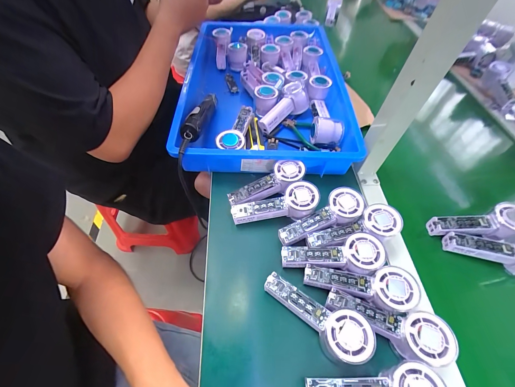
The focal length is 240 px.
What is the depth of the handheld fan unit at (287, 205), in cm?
41.8
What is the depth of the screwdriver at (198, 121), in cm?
51.0
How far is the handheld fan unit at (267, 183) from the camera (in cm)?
43.9
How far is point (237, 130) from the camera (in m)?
0.484
